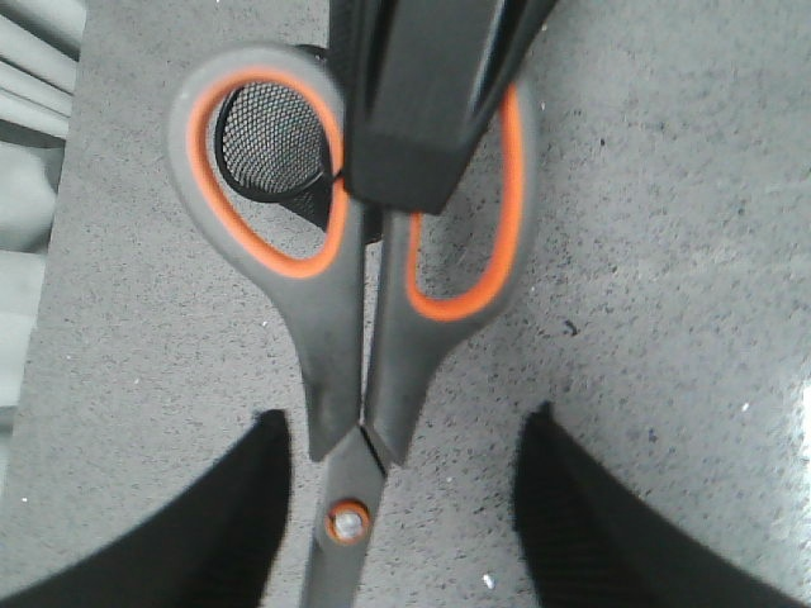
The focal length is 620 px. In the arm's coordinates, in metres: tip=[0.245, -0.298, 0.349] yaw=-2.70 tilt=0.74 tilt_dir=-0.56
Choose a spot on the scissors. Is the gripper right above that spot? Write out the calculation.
Scissors: at (331, 367)
Going straight down, the gripper lands at: (588, 448)
Gap right in the image ~ -0.021 m
Gap up in the image ~ 0.017 m
Image right, in the arm's axes = (cos(yaw), sin(yaw)) = (cos(-2.70), sin(-2.70)) = (-0.904, -0.427)
Image up, in the arm's axes = (-sin(yaw), cos(yaw)) = (0.427, -0.904)
Move = gap right * image right + gap up * image up = -0.021 * (-0.904, -0.427) + 0.017 * (0.427, -0.904) = (0.026, -0.006) m
New position = tip + move = (0.245, -0.298) + (0.026, -0.006) = (0.271, -0.304) m
Distance to move = sqrt(0.026**2 + (-0.006)**2) = 0.027 m
Lined up (within 0.02 m)? 0.027 >= 0.02, so no
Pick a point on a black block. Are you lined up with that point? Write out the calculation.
Black block: at (426, 101)
Going straight down, the gripper lands at: (588, 448)
Gap right in the image ~ 0.009 m (measured in the arm's xy plane; from this camera angle, the point appears left of the landing spot)
Gap up in the image ~ 0.062 m
Image right, in the arm's axes = (cos(yaw), sin(yaw)) = (cos(-2.70), sin(-2.70)) = (-0.904, -0.427)
Image up, in the arm's axes = (-sin(yaw), cos(yaw)) = (0.427, -0.904)
Move = gap right * image right + gap up * image up = 0.009 * (-0.904, -0.427) + 0.062 * (0.427, -0.904) = (0.018, -0.060) m
New position = tip + move = (0.245, -0.298) + (0.018, -0.060) = (0.263, -0.358) m
Distance to move = sqrt(0.018**2 + (-0.060)**2) = 0.063 m
Lined up (within 0.02 m)? 0.063 >= 0.02, so no
